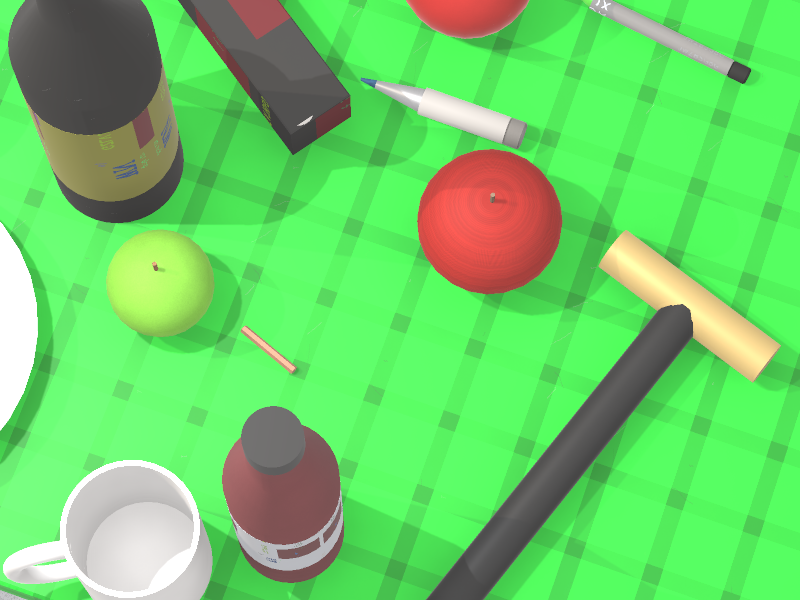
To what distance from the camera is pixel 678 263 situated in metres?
1.463

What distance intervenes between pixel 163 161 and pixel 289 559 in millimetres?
240

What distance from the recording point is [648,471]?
56.25 inches

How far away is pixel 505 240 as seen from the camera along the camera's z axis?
1.393 metres

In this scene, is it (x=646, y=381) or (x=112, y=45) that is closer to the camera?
(x=112, y=45)

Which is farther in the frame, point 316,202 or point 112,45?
point 316,202

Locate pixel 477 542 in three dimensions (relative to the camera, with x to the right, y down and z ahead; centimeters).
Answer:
(4.3, 13.4, 139.5)

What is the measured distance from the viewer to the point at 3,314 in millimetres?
1438

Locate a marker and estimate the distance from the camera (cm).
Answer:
(456, 112), 147.1 cm

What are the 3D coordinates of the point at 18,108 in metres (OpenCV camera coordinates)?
(-0.225, -0.113, 1.488)

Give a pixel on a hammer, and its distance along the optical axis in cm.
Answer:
(609, 405), 141.3 cm

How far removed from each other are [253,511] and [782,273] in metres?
0.375

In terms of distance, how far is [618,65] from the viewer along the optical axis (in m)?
1.497

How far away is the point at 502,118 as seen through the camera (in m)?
1.471

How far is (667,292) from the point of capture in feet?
4.697

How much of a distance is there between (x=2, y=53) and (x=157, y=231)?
0.542 feet

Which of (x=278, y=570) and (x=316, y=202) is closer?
(x=278, y=570)

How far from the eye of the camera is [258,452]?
1194mm

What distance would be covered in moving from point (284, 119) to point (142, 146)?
4.33 inches
